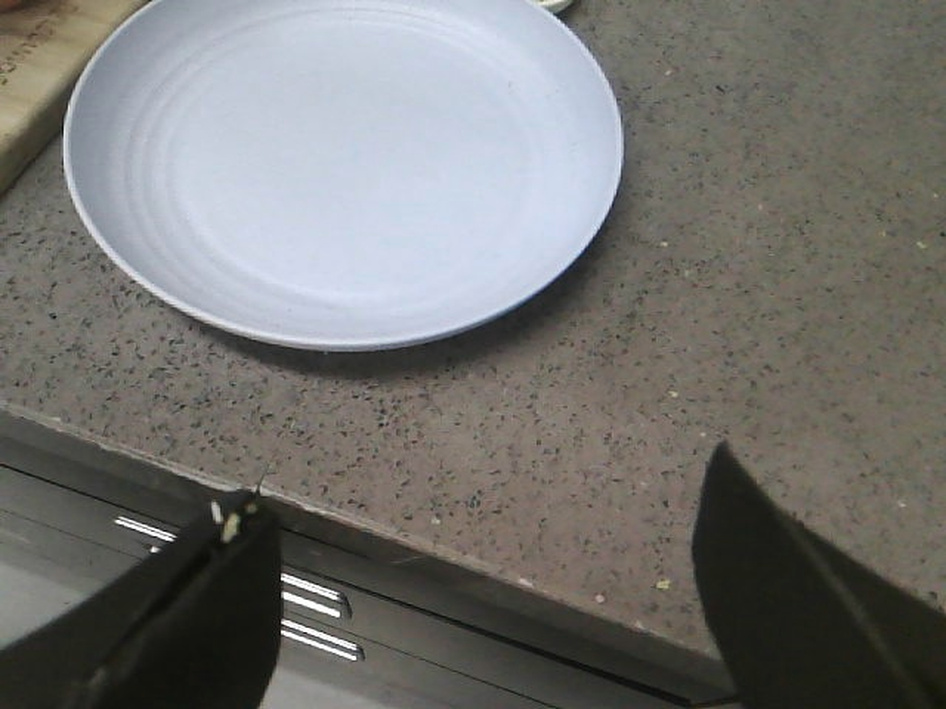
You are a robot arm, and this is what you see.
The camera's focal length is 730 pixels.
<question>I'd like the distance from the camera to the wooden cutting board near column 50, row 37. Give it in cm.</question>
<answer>Approximately 33.5 cm.</answer>
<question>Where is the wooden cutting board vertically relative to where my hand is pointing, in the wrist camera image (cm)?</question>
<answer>Up: 8.2 cm.</answer>
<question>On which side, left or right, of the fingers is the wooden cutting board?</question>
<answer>Left.</answer>
